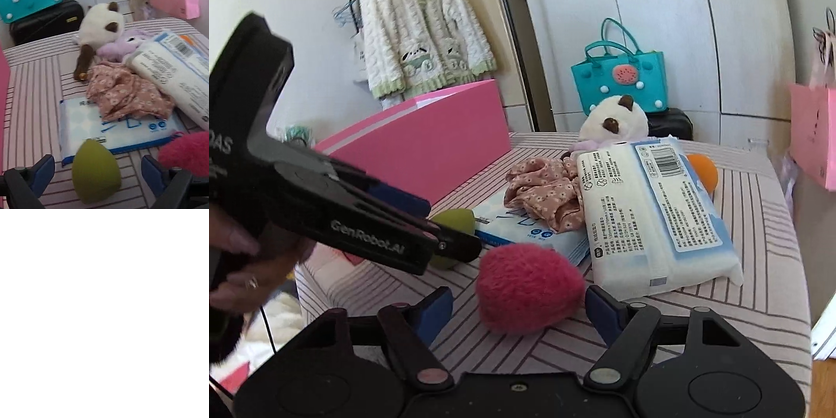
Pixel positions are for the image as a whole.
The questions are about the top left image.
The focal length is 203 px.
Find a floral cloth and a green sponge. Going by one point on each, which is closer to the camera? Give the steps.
Floral cloth: at (122, 90), depth ≈ 19.2 cm
Green sponge: at (96, 172), depth ≈ 15.3 cm
Comparison: 15.3 < 19.2
Closer to the camera: green sponge
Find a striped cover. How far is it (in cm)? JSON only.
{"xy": [30, 96], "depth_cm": 26.5}
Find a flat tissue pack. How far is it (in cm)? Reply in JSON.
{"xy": [89, 131], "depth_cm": 20.1}
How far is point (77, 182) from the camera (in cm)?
15.4
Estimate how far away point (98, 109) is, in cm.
22.0
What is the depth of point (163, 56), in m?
0.221
